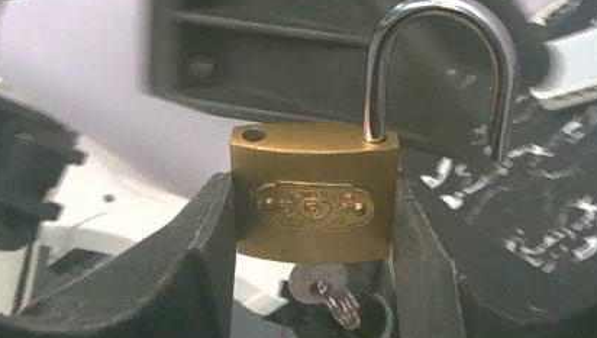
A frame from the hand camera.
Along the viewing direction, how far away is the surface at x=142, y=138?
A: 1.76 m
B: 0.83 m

B

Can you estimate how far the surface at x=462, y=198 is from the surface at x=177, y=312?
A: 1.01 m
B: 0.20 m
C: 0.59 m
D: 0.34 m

C

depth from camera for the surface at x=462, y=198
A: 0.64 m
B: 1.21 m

A

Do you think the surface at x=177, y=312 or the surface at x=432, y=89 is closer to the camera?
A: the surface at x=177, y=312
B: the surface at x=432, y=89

A

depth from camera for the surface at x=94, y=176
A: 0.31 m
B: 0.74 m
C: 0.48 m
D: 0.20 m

C

